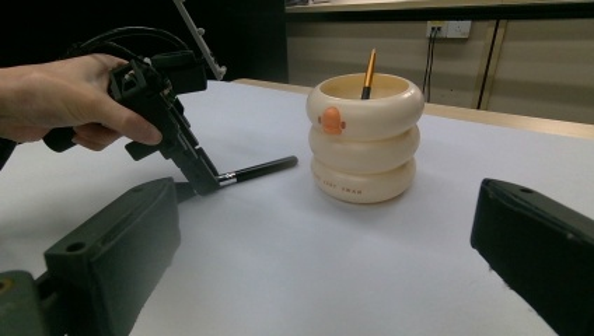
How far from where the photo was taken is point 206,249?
0.251 m

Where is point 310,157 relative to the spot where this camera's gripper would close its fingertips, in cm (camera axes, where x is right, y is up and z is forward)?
(0.8, 1.8, 25.4)

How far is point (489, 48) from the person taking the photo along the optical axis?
1.266m

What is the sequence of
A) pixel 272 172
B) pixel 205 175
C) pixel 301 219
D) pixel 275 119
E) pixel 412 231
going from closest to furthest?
pixel 412 231 → pixel 301 219 → pixel 205 175 → pixel 272 172 → pixel 275 119

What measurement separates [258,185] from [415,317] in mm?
194

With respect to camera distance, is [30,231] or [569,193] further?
[30,231]

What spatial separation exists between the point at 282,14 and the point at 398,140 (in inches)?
51.68

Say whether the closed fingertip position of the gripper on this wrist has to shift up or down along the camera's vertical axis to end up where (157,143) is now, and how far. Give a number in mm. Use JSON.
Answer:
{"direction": "up", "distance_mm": 26}

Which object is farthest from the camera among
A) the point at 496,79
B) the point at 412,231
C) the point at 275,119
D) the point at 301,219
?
the point at 496,79

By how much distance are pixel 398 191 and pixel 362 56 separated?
4.775ft

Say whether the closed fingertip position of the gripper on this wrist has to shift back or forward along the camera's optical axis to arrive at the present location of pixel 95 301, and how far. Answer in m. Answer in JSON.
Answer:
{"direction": "back", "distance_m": 0.057}

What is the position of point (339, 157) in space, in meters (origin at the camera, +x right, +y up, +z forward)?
(0.037, 0.008, 0.260)

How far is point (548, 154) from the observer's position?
1.065 feet

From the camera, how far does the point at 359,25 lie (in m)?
1.517

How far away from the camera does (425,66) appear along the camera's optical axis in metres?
1.421

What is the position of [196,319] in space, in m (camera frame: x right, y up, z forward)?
(-0.066, -0.101, 0.199)

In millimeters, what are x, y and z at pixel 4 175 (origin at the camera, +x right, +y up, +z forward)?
(-387, -11, 401)

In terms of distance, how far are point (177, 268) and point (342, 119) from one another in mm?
174

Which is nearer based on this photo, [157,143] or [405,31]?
[157,143]

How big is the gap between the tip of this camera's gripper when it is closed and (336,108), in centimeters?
14.1

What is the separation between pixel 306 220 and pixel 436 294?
0.117 metres

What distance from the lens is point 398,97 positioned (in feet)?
0.786

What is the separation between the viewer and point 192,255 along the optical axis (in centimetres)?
24.8

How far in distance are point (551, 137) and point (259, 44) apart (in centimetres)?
132.9

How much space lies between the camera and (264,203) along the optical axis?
0.298m

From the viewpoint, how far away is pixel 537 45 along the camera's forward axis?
118.6 cm
